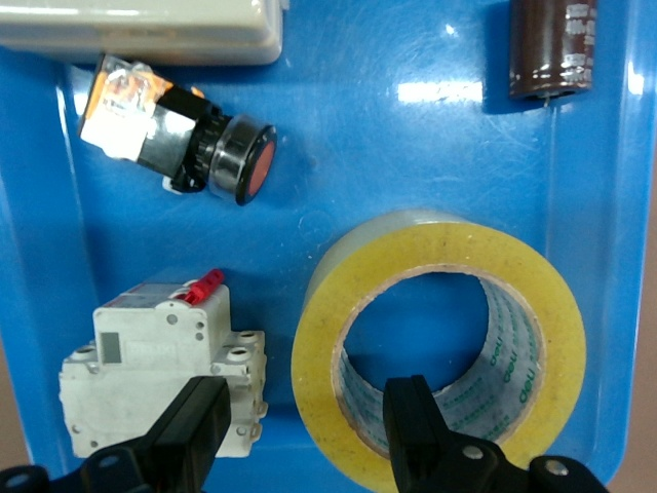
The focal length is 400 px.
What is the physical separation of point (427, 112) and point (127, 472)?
0.164 meters

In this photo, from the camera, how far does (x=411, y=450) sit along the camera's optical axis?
10.7 cm

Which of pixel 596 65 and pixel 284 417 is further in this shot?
pixel 284 417

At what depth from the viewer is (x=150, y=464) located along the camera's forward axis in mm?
103

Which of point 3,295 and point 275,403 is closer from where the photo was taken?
point 3,295

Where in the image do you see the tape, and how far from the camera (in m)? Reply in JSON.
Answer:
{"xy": [442, 344], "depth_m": 0.196}

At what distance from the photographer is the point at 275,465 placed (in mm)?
194

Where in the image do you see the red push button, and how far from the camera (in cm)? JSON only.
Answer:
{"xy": [221, 155], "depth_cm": 14.5}

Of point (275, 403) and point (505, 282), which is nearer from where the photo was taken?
point (505, 282)

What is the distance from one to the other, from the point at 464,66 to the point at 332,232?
91mm

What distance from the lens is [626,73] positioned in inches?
5.75

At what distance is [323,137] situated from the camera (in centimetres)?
17.5

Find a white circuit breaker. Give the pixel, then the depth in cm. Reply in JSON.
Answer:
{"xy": [163, 375], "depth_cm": 16.0}

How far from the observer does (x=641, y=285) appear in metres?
0.160

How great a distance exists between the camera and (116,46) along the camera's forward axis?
0.138m

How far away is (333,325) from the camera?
0.141 meters

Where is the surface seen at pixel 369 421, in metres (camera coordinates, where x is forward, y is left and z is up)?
(0.169, -0.016, -0.073)

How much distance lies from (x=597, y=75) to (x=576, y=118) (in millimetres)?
17

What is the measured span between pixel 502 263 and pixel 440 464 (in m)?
0.073

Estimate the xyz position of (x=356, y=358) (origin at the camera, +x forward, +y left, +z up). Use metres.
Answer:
(0.197, -0.012, -0.053)
